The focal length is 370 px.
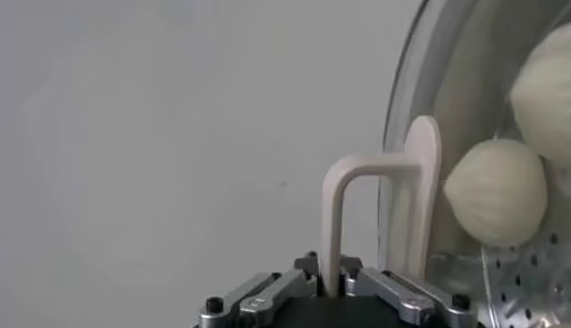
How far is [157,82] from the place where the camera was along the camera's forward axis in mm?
465

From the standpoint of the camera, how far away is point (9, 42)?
1.500 ft

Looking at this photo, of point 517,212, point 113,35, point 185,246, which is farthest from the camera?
point 185,246

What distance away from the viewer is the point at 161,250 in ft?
1.662

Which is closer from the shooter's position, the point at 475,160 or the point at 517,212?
the point at 517,212

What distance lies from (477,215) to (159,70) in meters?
0.386

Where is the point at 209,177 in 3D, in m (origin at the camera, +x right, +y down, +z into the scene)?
(-0.097, 0.017, 0.486)

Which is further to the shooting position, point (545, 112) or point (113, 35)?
point (113, 35)

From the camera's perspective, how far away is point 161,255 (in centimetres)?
50.8

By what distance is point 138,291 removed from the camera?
519 millimetres

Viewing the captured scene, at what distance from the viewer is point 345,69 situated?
0.457 meters

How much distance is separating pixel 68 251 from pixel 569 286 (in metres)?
0.550

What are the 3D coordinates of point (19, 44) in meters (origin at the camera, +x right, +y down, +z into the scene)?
(-0.314, -0.141, 0.458)

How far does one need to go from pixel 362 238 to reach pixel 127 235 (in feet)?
1.034

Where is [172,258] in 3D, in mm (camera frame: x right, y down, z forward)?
(-153, 128, 509)

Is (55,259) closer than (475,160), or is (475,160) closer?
(475,160)

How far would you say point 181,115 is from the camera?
0.472 meters

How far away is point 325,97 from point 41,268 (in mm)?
443

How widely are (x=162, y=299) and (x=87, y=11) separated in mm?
378

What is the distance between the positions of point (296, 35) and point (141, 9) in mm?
184

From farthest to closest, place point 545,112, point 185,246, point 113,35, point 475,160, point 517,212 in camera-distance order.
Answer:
point 185,246 → point 113,35 → point 475,160 → point 517,212 → point 545,112

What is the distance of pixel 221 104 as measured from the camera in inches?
18.44

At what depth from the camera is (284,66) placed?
1.503 ft
